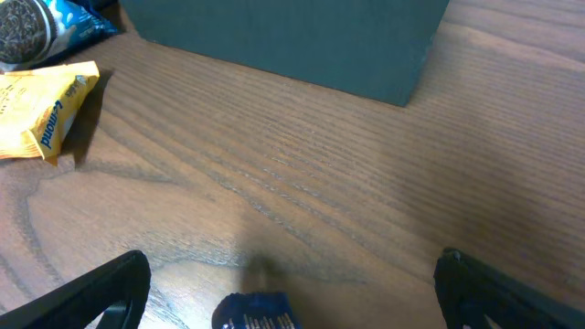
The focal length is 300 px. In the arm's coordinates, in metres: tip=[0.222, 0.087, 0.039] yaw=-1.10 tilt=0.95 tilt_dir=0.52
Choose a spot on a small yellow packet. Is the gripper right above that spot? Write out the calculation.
Small yellow packet: pixel (43, 92)
Going straight down, the gripper lands at: (297, 291)
Error right in the picture ≈ -0.150 m
Error up in the picture ≈ 0.106 m
Picture right, in the arm's axes = (cos(yaw), sin(yaw)) = (cos(-1.10), sin(-1.10)) = (0.454, -0.891)
Picture up, in the arm's axes = (-sin(yaw), cos(yaw)) = (0.891, 0.454)
Move = error right × picture right + error up × picture up = -0.150 × (0.454, -0.891) + 0.106 × (0.891, 0.454) = (0.026, 0.182) m
Goal = tip + move = (0.222, 0.087) + (0.026, 0.182) = (0.248, 0.269) m
Distance to move = √(0.026² + 0.182²) = 0.184 m
Lined up (within 0.02 m)? 0.184 ≥ 0.02, so no
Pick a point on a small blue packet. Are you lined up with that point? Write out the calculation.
Small blue packet: pixel (259, 310)
Going straight down, the gripper lands at: (297, 291)
Error right in the picture ≈ -0.015 m
Error up in the picture ≈ -0.009 m
Picture right, in the arm's axes = (cos(yaw), sin(yaw)) = (cos(-1.10), sin(-1.10)) = (0.454, -0.891)
Picture up, in the arm's axes = (-sin(yaw), cos(yaw)) = (0.891, 0.454)
Move = error right × picture right + error up × picture up = -0.015 × (0.454, -0.891) + (-0.009) × (0.891, 0.454) = (-0.015, 0.009) m
Goal = tip + move = (0.222, 0.087) + (-0.015, 0.009) = (0.207, 0.096) m
Distance to move = √((-0.015)² + 0.009²) = 0.017 m
Lined up (within 0.02 m)? 0.017 < 0.02, so yes
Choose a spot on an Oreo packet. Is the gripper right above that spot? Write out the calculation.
Oreo packet: pixel (47, 26)
Going straight down, the gripper lands at: (297, 291)
Error right in the picture ≈ -0.168 m
Error up in the picture ≈ 0.163 m
Picture right, in the arm's axes = (cos(yaw), sin(yaw)) = (cos(-1.10), sin(-1.10)) = (0.454, -0.891)
Picture up, in the arm's axes = (-sin(yaw), cos(yaw)) = (0.891, 0.454)
Move = error right × picture right + error up × picture up = -0.168 × (0.454, -0.891) + 0.163 × (0.891, 0.454) = (0.069, 0.224) m
Goal = tip + move = (0.222, 0.087) + (0.069, 0.224) = (0.291, 0.311) m
Distance to move = √(0.069² + 0.224²) = 0.234 m
Lined up (within 0.02 m)? 0.234 ≥ 0.02, so no
